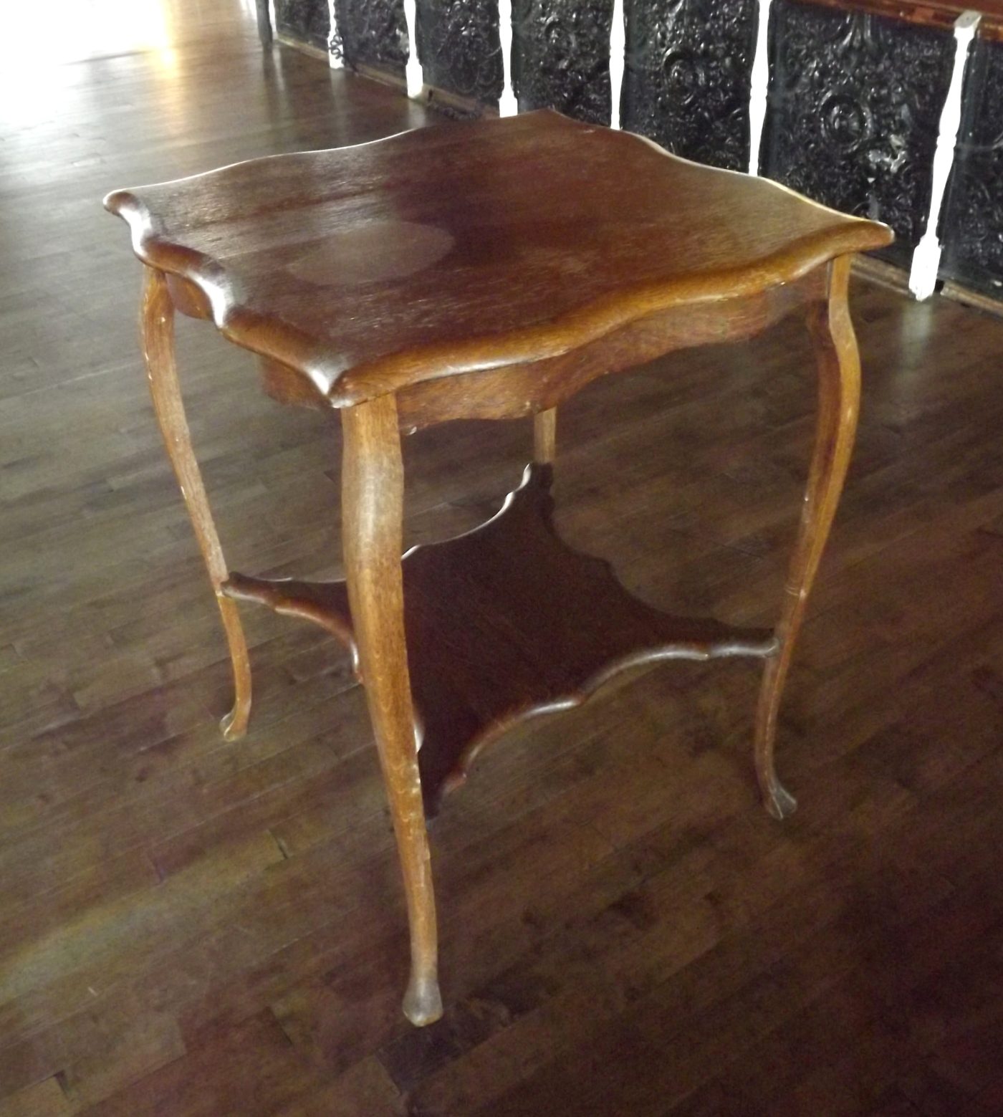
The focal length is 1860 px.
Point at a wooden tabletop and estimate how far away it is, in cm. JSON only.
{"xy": [468, 245], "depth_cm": 193.7}
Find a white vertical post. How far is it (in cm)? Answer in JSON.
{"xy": [943, 161], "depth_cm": 370.6}
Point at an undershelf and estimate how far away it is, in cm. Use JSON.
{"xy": [509, 629], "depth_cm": 226.5}
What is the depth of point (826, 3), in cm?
382.1
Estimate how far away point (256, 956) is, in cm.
220.5
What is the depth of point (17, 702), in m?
2.62
